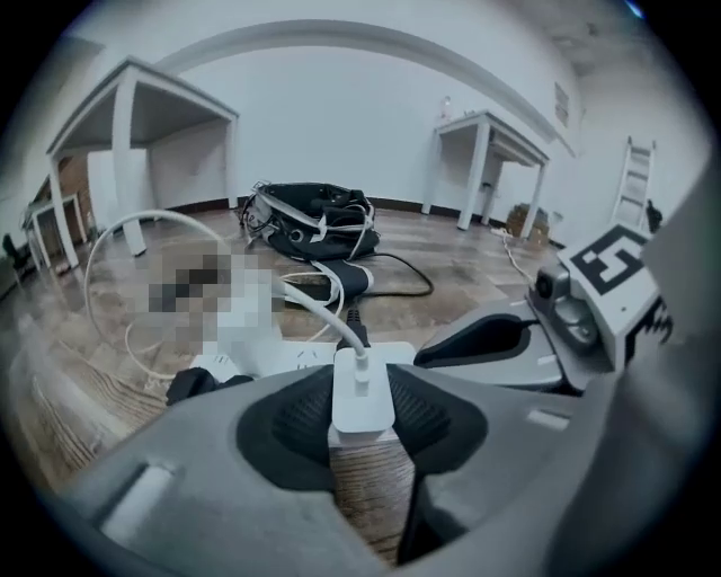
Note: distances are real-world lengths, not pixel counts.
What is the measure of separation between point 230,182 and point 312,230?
1311mm

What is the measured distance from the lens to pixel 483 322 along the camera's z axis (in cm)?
12.3

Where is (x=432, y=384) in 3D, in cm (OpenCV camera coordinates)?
(3.0, 4.2, 6.2)

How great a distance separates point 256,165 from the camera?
103.7cm

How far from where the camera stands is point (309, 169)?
113.5 cm

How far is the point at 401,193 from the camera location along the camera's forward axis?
1.33 metres

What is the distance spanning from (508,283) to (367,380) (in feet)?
1.70

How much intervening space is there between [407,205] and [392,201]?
0.472 feet

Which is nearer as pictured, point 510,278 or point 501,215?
point 510,278

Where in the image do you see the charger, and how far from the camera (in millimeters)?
(363, 390), 86 millimeters

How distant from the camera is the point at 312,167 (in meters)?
1.13

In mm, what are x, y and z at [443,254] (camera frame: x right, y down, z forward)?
(275, -101, 524)

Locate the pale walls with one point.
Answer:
[338, 125]

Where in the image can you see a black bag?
[314, 220]

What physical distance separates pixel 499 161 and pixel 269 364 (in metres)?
2.20

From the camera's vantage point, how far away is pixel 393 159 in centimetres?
117.3

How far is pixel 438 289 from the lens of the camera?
331 millimetres

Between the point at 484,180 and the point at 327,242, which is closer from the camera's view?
the point at 327,242

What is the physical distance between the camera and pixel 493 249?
68.7cm

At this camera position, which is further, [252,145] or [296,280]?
[252,145]
